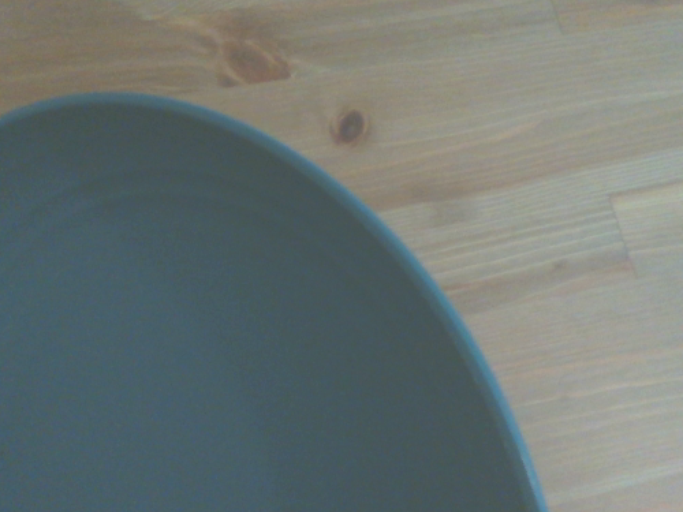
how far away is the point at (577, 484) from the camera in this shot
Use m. The point at (577, 484) sits about 0.376 m away.
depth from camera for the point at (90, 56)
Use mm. The camera is 420 mm from the point at (90, 56).
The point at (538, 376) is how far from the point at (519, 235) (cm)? 7.1 cm or so.
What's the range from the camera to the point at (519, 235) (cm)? The point at (519, 235) sits about 41.1 cm away.
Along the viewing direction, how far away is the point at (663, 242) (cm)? The depth is 41.7 cm.
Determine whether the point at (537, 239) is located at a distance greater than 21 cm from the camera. Yes
